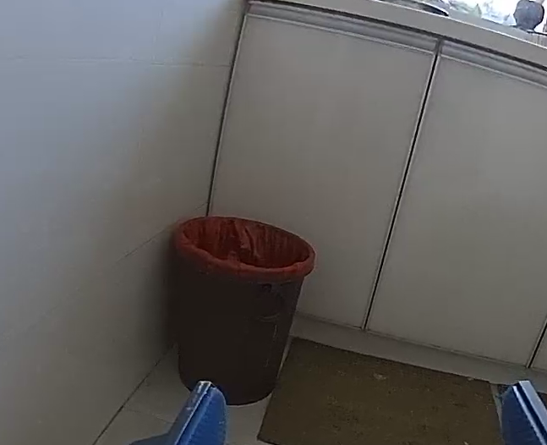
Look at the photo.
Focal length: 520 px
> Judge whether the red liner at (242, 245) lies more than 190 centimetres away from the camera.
nope
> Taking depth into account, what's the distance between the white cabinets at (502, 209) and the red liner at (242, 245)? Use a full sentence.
The straight-line distance between the white cabinets at (502, 209) and the red liner at (242, 245) is 53.8 centimetres.
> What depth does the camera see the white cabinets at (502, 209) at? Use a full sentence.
The distance from the camera to the white cabinets at (502, 209) is 99.1 centimetres.
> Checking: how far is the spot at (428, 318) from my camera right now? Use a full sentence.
In camera coordinates, the spot at (428, 318) has a depth of 110.3 centimetres.
